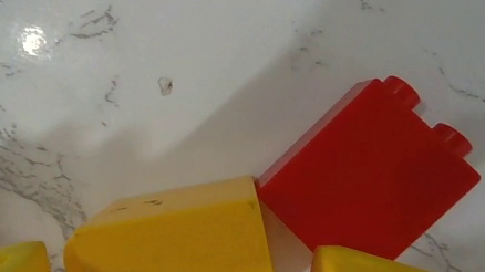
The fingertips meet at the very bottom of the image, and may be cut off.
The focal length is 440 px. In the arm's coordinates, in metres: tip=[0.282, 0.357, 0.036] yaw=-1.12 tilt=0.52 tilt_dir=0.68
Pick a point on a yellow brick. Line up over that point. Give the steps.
Yellow brick: pixel (163, 239)
Where the gripper would land: (180, 266)
Gap right in the picture: about -0.003 m
Gap up in the picture: about 0.008 m
Picture right, in the arm's axes = (cos(yaw), sin(yaw)) = (cos(-1.12), sin(-1.12)) = (0.436, -0.900)
Picture up, in the arm's axes = (-sin(yaw), cos(yaw)) = (0.900, 0.436)
Move = gap right * picture right + gap up * picture up = -0.003 * (0.436, -0.900) + 0.008 * (0.900, 0.436) = (0.006, 0.006) m
Target = tip + move = (0.282, 0.357) + (0.006, 0.006) = (0.288, 0.363) m
Distance to move = sqrt(0.006^2 + 0.006^2) = 0.008 m
Already lined up (within 0.02 m)? 0.008 < 0.02, so yes
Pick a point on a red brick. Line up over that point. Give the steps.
Red brick: pixel (367, 168)
Where the gripper would land: (180, 266)
Gap right in the picture: about 0.040 m
Gap up in the picture: about 0.021 m
Picture right, in the arm's axes = (cos(yaw), sin(yaw)) = (cos(-1.12), sin(-1.12)) = (0.436, -0.900)
Picture up, in the arm's axes = (-sin(yaw), cos(yaw)) = (0.900, 0.436)
Move = gap right * picture right + gap up * picture up = 0.040 * (0.436, -0.900) + 0.021 * (0.900, 0.436) = (0.036, -0.027) m
Target = tip + move = (0.282, 0.357) + (0.036, -0.027) = (0.318, 0.330) m
Distance to move = sqrt(0.036^2 + (-0.027)^2) = 0.045 m
Already lined up (within 0.02 m)? 0.045 >= 0.02, so no
